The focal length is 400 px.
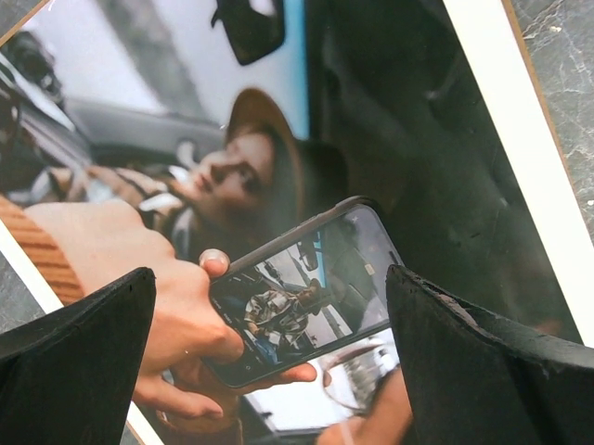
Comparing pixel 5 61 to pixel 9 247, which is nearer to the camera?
pixel 5 61

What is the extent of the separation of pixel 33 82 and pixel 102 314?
0.172 meters

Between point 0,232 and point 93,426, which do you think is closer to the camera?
point 93,426

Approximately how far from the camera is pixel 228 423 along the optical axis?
265 mm

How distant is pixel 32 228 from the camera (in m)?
0.241

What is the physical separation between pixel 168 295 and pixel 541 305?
197 mm

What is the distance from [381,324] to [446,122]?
0.106 metres

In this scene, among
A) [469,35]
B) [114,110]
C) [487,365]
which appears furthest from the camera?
[114,110]

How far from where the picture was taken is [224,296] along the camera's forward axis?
229 millimetres

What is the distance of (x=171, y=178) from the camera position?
20.9 cm

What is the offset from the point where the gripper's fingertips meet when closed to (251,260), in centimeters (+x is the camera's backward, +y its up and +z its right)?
(-6.8, -0.2, -1.4)

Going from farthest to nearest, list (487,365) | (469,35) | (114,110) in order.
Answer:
1. (114,110)
2. (469,35)
3. (487,365)

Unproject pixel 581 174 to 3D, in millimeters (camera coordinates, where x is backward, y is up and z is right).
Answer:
(-175, 20, 119)

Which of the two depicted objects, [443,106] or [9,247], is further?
[9,247]

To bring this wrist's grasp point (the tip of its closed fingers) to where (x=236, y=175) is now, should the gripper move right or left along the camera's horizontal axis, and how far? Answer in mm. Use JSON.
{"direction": "left", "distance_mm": 20}

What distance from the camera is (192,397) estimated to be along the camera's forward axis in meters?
0.263

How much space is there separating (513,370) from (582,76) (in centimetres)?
14.3

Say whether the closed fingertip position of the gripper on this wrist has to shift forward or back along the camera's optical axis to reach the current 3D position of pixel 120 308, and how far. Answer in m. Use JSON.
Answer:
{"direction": "back", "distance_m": 0.039}

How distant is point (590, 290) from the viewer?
18.6cm

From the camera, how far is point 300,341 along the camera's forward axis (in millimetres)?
229

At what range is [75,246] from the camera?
0.783 ft

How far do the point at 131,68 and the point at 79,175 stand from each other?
71 mm

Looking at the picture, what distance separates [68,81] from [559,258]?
25.3cm

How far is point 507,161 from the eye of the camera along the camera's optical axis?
0.571 ft

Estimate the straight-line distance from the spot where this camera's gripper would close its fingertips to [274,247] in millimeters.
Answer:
63

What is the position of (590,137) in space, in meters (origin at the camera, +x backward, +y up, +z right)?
(-0.169, 0.035, 0.119)

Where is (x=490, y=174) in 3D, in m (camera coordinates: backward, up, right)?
(-0.177, 0.021, 0.083)
